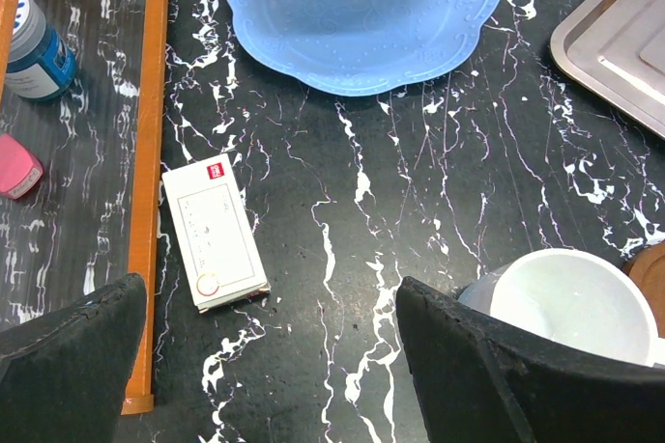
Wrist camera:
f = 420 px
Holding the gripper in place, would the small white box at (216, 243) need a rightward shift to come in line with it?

yes

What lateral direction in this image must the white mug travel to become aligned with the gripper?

left

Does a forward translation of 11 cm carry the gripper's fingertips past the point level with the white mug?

yes

